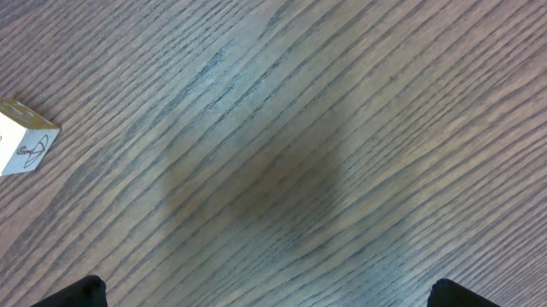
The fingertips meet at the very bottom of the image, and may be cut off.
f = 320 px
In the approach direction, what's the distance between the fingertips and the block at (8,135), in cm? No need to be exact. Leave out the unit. 8
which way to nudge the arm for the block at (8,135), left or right left
